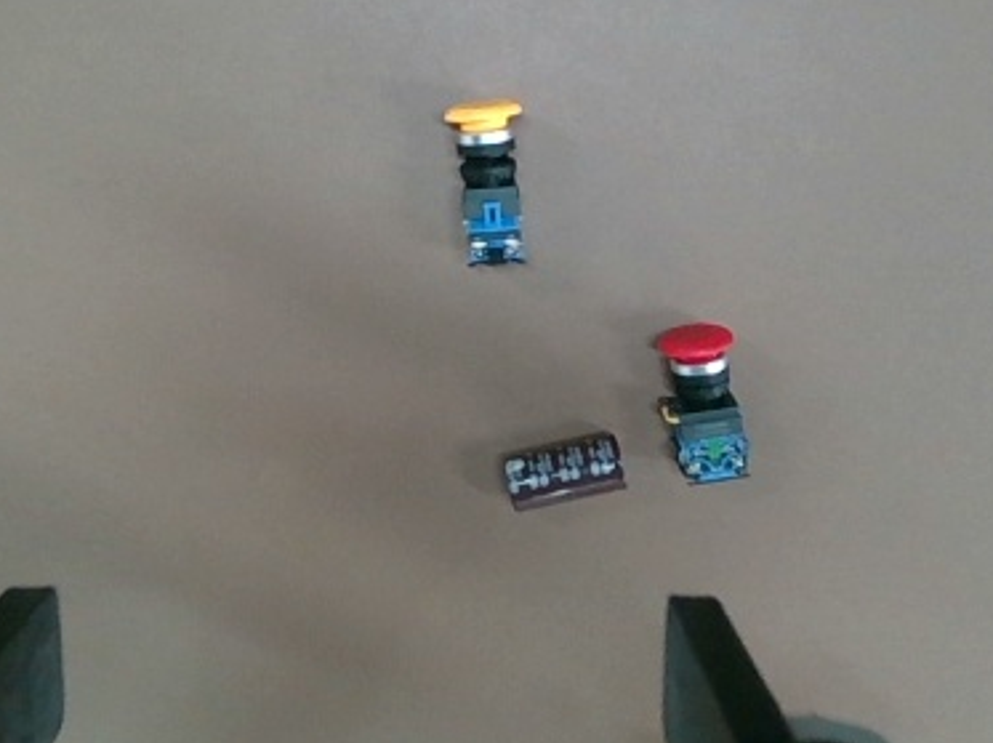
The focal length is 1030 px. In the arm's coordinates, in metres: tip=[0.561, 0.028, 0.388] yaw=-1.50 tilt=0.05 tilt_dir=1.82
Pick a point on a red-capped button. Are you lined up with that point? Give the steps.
Red-capped button: pixel (704, 342)
Spot straight below the gripper: (447, 267)
Offset right in the picture ≈ 0.132 m
Offset up in the picture ≈ -0.037 m
Picture right, in the arm's axes = (cos(yaw), sin(yaw)) = (cos(-1.50), sin(-1.50)) = (0.071, -0.997)
Picture up, in the arm's axes = (-sin(yaw), cos(yaw)) = (0.997, 0.071)
Move = offset right * picture right + offset up * picture up = 0.132 * (0.071, -0.997) + (-0.037) * (0.997, 0.071) = (-0.028, -0.134) m
Goal = tip + move = (0.561, 0.028) + (-0.028, -0.134) = (0.533, -0.106) m
Length of the move = sqrt((-0.028)^2 + (-0.134)^2) = 0.137 m
Lined up (within 0.02 m)? 0.137 >= 0.02, so no
